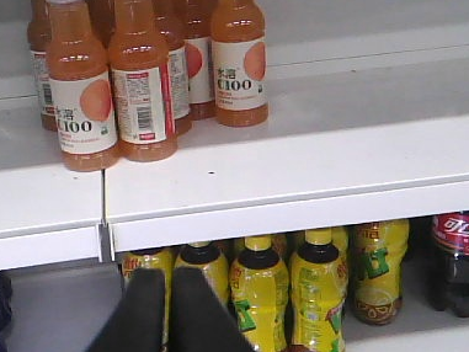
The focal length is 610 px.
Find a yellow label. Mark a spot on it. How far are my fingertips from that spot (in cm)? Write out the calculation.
Where the fingertips would meet: pixel (166, 313), depth ≈ 12.0 cm
Yellow label: pixel (260, 291), depth ≈ 69.0 cm
Ahead = object depth - fingertip depth = 69.0 - 12.0 = 57.0 cm
Right of the fingertips ≈ 10.7 cm
Down from the fingertips ≈ 11.7 cm
Total distance = √(ahead² + right² + down²) = √(57.0² + 10.7² + 11.7²) = 59.2 cm
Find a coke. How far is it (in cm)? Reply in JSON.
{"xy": [465, 234], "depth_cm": 76.6}
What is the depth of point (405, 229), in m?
0.775
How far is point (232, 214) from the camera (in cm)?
56.6
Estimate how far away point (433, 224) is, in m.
0.795
